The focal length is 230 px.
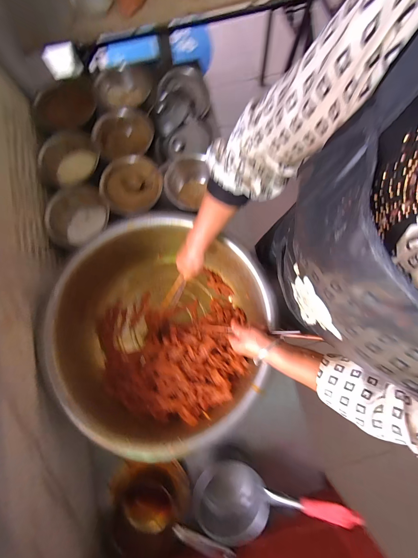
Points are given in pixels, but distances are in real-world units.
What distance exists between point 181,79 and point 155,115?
19.3cm

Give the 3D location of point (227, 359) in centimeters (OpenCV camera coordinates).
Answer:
(4.9, 21.5, 61.4)

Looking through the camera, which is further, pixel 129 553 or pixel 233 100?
pixel 233 100

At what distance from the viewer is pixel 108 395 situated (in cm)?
59.8

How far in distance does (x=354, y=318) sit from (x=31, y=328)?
2.036 ft

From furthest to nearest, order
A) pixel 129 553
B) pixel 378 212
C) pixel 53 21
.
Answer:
pixel 53 21 > pixel 129 553 > pixel 378 212

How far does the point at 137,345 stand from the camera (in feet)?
2.253

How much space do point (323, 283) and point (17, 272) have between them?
597 mm

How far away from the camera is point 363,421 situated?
32.4cm

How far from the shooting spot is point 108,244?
60.0 cm

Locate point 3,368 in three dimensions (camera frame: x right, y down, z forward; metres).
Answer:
(-0.387, 0.167, 0.429)

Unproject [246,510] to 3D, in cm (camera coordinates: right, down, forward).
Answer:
(10.1, 61.5, 60.7)

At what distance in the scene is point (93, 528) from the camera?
551 millimetres

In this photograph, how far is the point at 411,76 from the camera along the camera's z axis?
14.5 centimetres

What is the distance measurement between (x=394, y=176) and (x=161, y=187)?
2.117 ft

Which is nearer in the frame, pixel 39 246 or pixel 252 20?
pixel 39 246

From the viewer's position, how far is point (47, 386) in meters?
0.524

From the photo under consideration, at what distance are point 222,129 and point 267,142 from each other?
5.096ft

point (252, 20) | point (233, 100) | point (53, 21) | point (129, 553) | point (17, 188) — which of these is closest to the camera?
point (129, 553)

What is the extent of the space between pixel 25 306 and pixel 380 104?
0.656 meters

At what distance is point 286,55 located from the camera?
1.563 m

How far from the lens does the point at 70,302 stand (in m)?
0.596

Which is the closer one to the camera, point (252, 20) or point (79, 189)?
point (79, 189)
